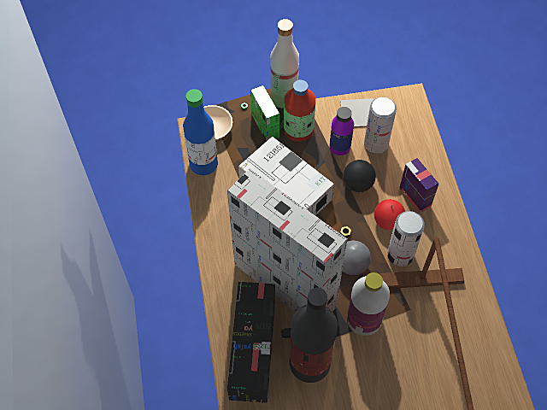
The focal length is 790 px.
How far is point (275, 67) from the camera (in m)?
1.642
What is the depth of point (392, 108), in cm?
158.5
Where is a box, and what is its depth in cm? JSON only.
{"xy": [290, 175], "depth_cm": 158.7}
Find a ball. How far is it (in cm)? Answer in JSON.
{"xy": [355, 258], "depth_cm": 149.4}
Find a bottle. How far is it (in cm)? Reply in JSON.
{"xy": [313, 338], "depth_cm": 126.6}
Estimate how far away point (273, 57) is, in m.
1.630
